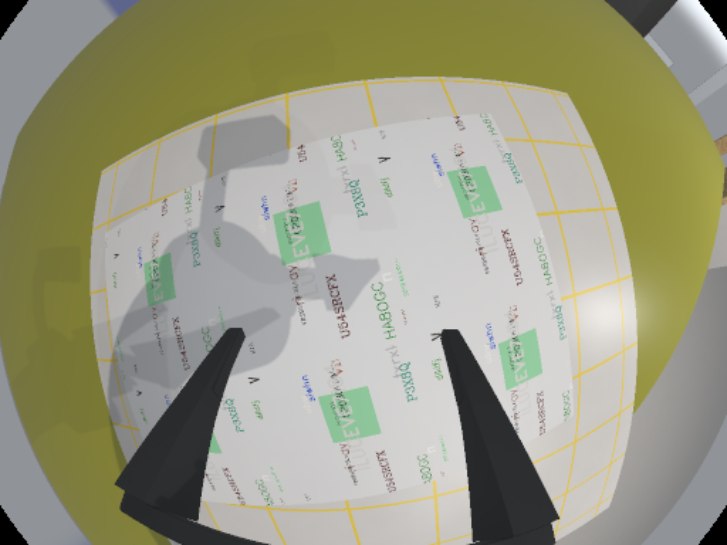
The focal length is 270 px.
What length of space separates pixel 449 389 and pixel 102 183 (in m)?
0.30

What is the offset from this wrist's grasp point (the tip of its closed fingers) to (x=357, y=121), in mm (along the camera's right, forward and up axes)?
(4, 59, 111)

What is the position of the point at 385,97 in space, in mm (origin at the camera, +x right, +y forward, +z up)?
(14, 146, 112)

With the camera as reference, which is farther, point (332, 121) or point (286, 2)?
point (286, 2)

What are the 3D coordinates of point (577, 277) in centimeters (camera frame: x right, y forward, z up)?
(13.5, 13.2, -0.3)

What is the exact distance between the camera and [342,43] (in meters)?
0.15

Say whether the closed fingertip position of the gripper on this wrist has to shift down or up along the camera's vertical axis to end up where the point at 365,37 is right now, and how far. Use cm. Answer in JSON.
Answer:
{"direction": "up", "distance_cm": 20.7}

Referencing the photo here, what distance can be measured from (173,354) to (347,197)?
13.8 centimetres

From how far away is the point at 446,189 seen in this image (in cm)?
13.8

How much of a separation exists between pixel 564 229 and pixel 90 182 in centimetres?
38.8

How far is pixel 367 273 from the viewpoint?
0.13m

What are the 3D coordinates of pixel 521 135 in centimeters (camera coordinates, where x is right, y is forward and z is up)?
(10.7, 14.3, 9.3)

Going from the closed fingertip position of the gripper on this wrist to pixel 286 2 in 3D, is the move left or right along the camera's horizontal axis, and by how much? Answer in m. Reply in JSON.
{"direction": "left", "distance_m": 0.072}

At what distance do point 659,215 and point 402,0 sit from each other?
12.77 inches

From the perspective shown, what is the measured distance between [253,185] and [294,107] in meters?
0.06

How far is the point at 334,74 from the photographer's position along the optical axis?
0.15 metres

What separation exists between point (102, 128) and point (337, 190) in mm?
279

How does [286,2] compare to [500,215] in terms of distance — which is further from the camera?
[286,2]

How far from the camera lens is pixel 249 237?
13.6 centimetres

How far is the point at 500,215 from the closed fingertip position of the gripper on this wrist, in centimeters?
11.3

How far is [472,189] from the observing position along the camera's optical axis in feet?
0.45

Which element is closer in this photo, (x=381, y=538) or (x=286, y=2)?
(x=381, y=538)

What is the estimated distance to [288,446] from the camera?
0.12m

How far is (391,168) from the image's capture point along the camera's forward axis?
14.0 cm

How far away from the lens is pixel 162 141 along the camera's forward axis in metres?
0.15
